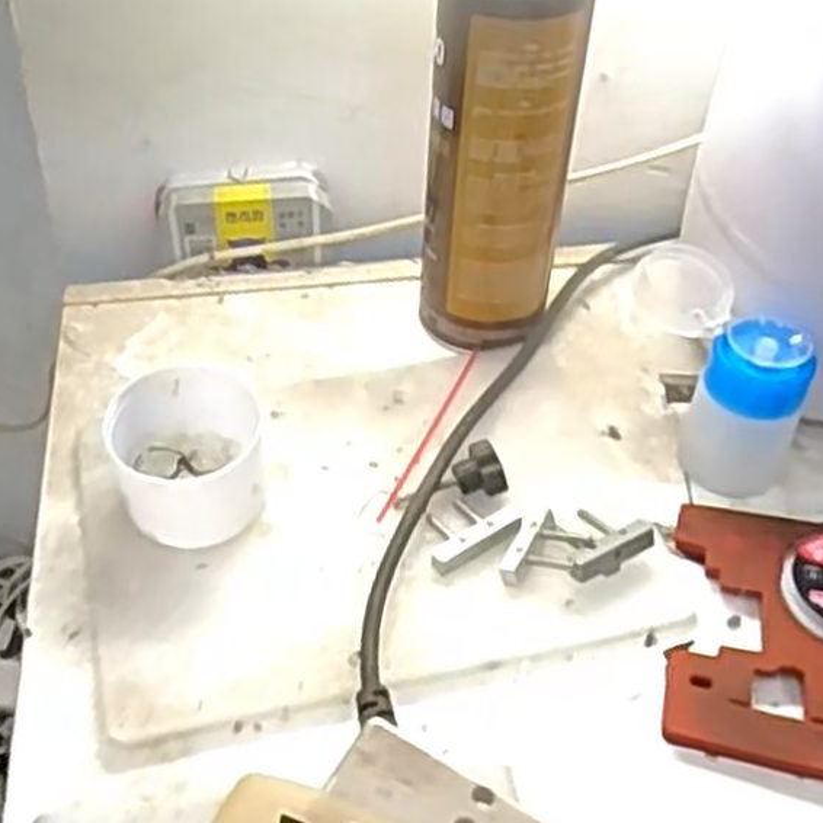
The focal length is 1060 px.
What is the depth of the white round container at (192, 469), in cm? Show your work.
Edge pixels: (186, 364), (188, 550)
Actual span ≈ 8.1 cm
Span in pixels = √((188 - 186)² + (550 - 364)²) = 186 px
Distance = focal length · actual span / span in pixels = 1060 · 8.1 / 186 = 46.2 cm
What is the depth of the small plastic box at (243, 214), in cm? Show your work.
Edge pixels: (156, 213), (331, 214)
Actual span ≈ 9.8 cm
Span in pixels = √((331 - 156)² + (214 - 213)²) = 175 px
Distance = focal length · actual span / span in pixels = 1060 · 9.8 / 175 = 59.4 cm
